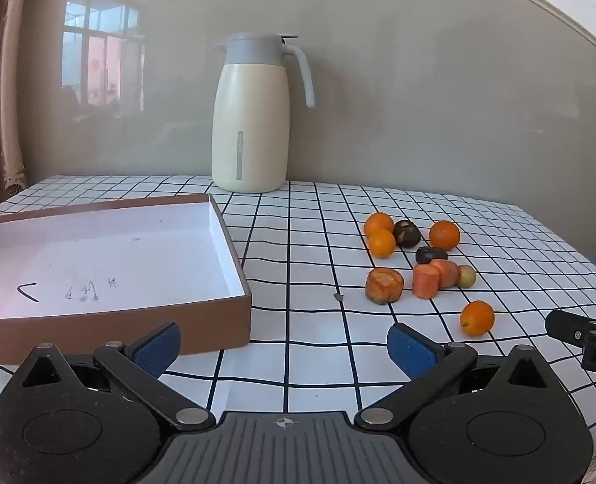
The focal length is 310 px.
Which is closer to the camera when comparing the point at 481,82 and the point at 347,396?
the point at 347,396

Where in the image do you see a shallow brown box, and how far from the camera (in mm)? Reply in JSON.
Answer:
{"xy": [217, 325], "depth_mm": 201}

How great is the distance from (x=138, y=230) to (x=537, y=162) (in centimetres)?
86.2

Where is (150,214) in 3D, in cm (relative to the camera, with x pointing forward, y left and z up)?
(35.1, 17.9, 3.4)

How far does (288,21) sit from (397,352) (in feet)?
1.955

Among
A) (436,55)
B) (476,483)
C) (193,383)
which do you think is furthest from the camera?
(436,55)

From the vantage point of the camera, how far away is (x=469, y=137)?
0.590 meters

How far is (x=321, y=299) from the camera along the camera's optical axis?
0.282 metres

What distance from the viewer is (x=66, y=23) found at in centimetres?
43.7

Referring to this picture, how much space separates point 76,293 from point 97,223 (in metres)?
0.122

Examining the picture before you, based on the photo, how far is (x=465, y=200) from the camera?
615mm

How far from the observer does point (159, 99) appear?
1.789ft

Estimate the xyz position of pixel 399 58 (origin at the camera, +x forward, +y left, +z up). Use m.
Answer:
(0.523, -0.204, 0.362)

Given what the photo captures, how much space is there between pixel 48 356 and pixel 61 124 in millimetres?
746

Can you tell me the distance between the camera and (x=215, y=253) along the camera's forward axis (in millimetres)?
331

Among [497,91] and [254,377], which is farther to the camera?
[497,91]

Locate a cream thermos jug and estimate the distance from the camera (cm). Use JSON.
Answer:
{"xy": [249, 126], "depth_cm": 46.9}

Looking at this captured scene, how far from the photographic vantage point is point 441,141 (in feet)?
1.955

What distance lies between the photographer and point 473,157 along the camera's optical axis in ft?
1.998
